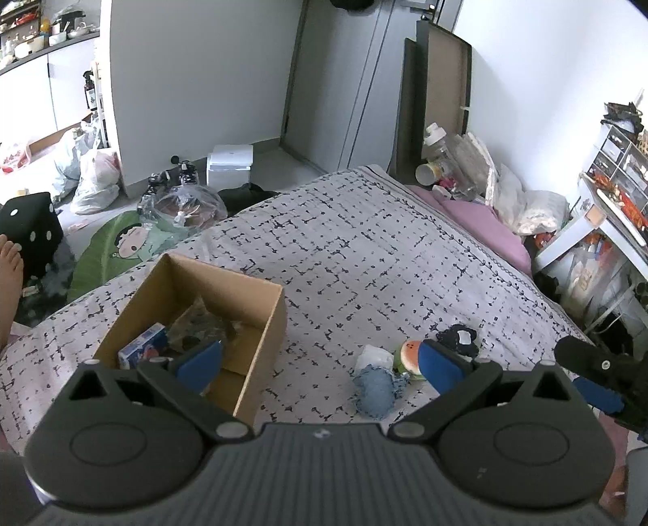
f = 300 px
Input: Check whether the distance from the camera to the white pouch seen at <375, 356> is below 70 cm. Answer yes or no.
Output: yes
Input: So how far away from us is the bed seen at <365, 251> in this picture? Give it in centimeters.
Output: 50.1
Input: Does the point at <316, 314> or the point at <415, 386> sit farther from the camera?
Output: point at <316, 314>
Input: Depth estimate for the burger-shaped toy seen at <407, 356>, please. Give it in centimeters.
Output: 34.9
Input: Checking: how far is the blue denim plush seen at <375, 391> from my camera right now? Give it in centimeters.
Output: 31.2
